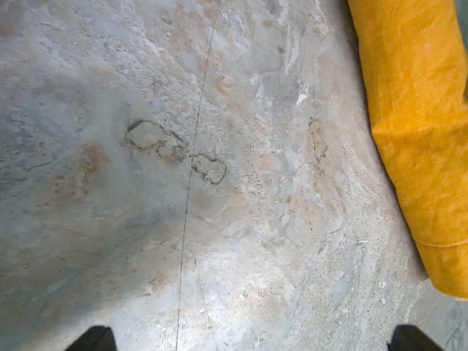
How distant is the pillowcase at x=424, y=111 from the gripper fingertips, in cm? Estimated at 19.4 cm.
